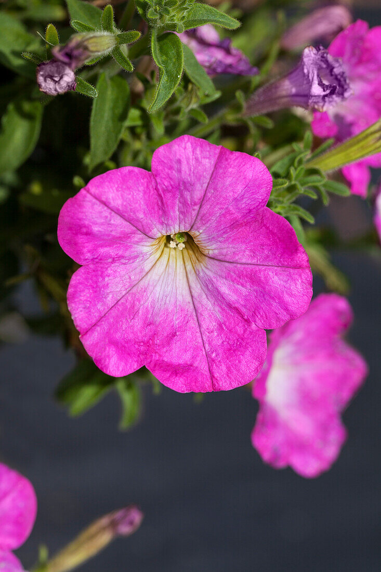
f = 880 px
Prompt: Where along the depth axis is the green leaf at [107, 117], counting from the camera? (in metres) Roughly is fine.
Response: 0.25m.

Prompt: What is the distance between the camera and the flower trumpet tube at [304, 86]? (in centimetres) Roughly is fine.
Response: 26cm.

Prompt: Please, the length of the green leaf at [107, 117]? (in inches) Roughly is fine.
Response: 1in.

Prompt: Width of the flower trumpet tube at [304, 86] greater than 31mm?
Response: No.

